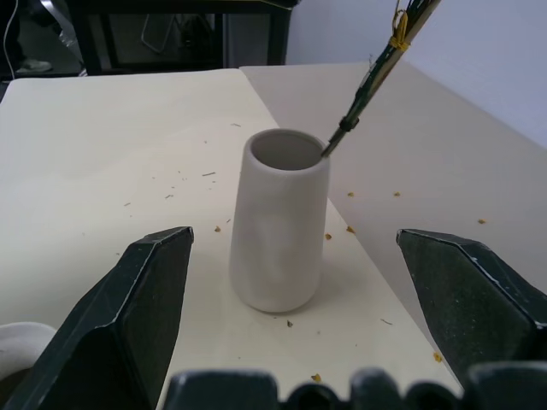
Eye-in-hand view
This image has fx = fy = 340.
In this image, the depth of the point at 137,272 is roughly 68 mm.
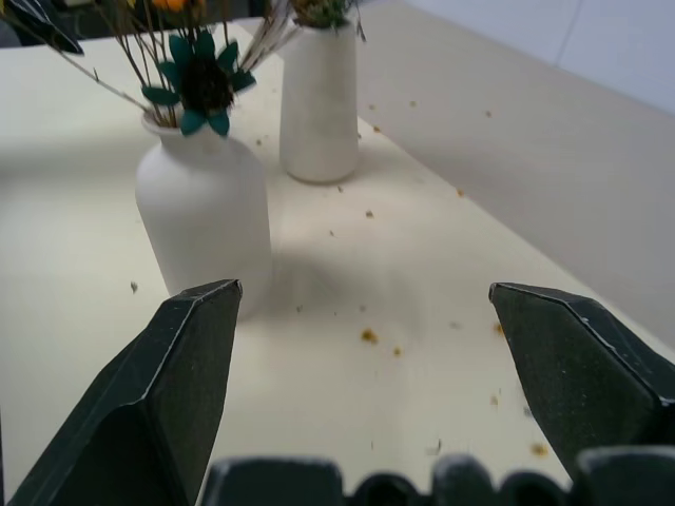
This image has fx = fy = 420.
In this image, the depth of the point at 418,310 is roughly 319 mm.
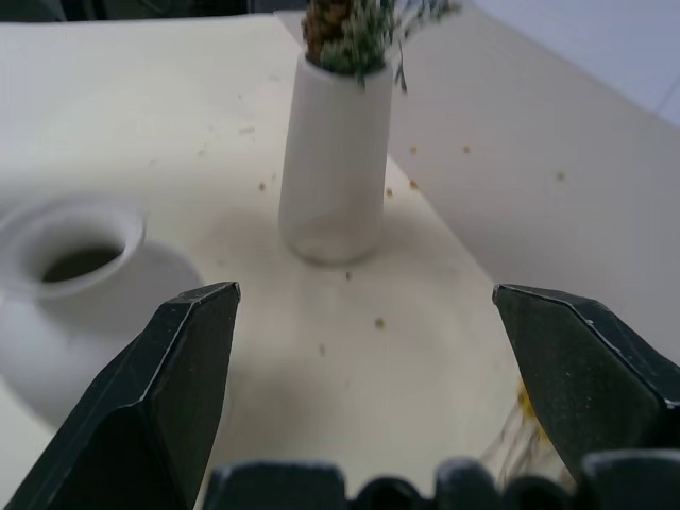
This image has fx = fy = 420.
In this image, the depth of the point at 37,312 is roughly 141 mm.
